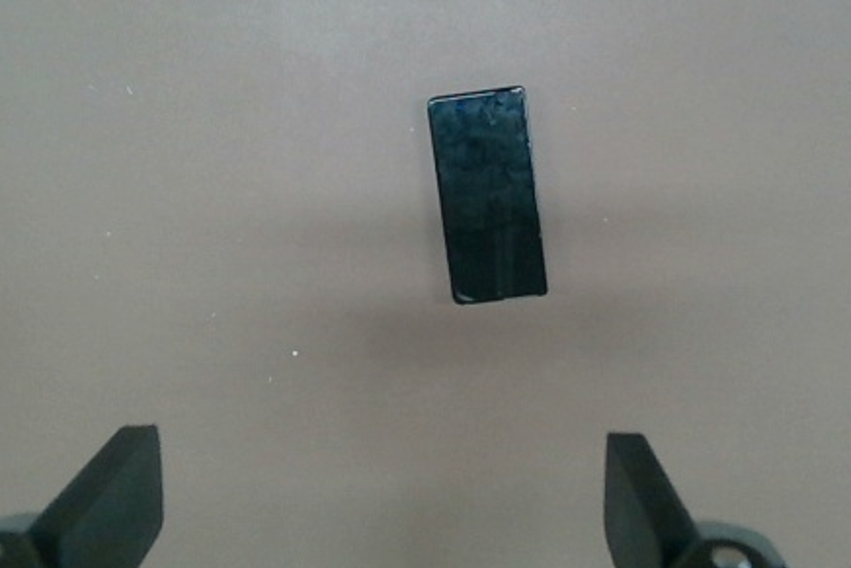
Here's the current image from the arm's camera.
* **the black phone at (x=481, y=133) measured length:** 15 cm.
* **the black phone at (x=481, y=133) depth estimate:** 55 cm.
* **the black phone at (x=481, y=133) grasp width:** 7 cm.
